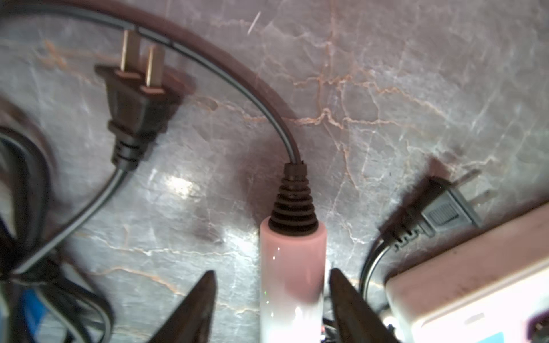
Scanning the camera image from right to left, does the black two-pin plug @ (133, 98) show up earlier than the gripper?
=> No.
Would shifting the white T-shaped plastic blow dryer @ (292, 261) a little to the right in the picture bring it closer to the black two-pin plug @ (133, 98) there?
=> No.
